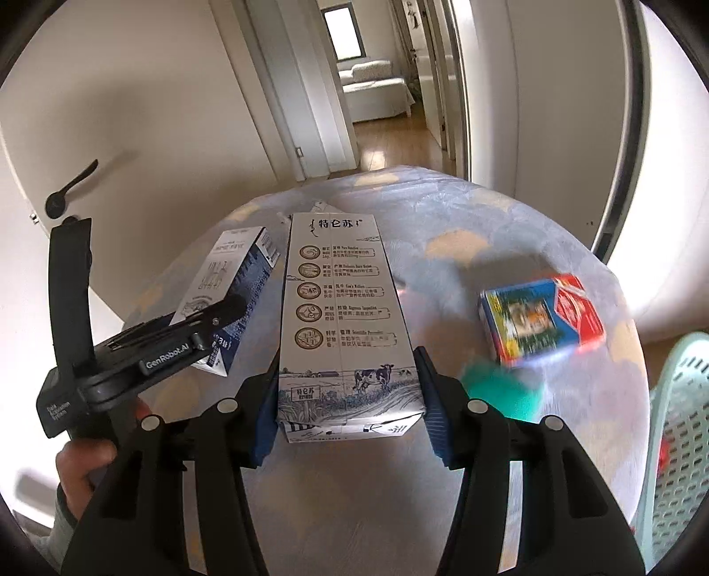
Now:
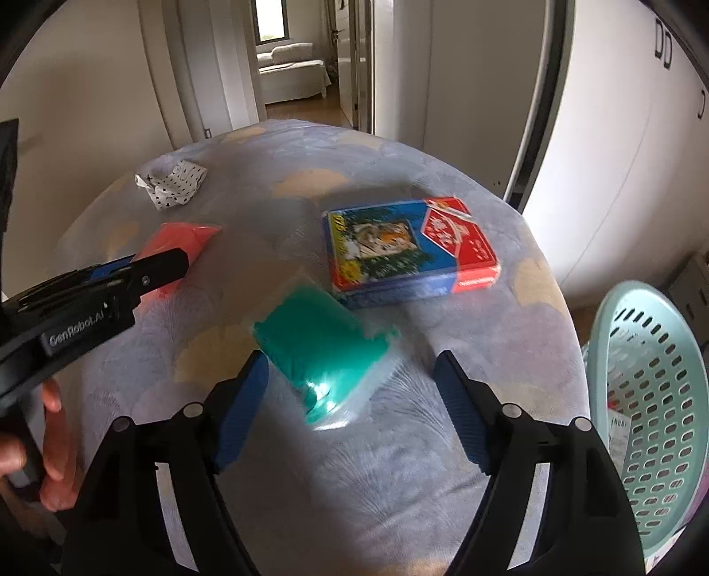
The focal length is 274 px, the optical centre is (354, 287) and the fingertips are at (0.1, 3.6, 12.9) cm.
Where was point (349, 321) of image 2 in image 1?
[519, 386]
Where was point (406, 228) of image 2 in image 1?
[544, 308]
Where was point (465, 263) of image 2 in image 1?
[584, 336]
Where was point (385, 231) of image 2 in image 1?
[530, 311]
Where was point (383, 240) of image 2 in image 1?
[530, 319]
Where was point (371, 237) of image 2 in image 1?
[521, 316]
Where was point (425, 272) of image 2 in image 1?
[559, 345]
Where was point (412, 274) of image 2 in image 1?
[552, 347]
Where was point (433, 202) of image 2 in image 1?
[558, 280]
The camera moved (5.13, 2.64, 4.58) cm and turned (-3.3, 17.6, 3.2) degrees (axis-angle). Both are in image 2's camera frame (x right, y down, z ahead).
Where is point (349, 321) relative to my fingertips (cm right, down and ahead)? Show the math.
Match in image 1: (519, 386)
Lens distortion: too large to triangulate
Depth ~ 11.0 cm
Right of the camera = (x - centre x) * depth / focal length = (349 - 354) * 11.0 / 274 = -0.2 cm
Down from the camera = (y - centre y) * depth / focal length = (321 - 287) * 11.0 / 274 = 1.4 cm
Offset = (right, down, depth) - fingertips = (-0.2, 1.4, 11.0) - (0.1, 3.6, 12.9) = (-0.3, -2.2, -1.9) cm
If I closed now, would that point be between the fingertips? no
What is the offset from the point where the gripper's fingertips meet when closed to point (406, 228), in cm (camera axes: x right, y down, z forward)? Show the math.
Match in image 1: (544, 308)
Lens distortion: large, but it mostly cancels out here
With the camera's turn undone = (544, 308) rotated by (3.3, -17.6, -3.2) degrees = (439, 283)
Shift in y = 283 - 228 = 55 px
Pixels from centre = 283 - 287 = -4 px
Depth = (focal length * move down - pixels from centre * move ahead) / shift = (274 * 2.64 - (-4) * 4.58) / 55 = (723.36 - (-18.32)) / 55 = 741.68 / 55 = 13.5 cm
Right of the camera = (x - centre x) * depth / focal length = (406 - 354) * 13.5 / 274 = 2.6 cm
Down from the camera = (y - centre y) * depth / focal length = (228 - 287) * 13.5 / 274 = -2.9 cm
Offset = (right, down, depth) - fingertips = (2.6, -2.9, 13.5) - (0.1, 3.6, 12.9) = (2.5, -6.5, 0.6) cm
If I closed now, would that point be between the fingertips? no
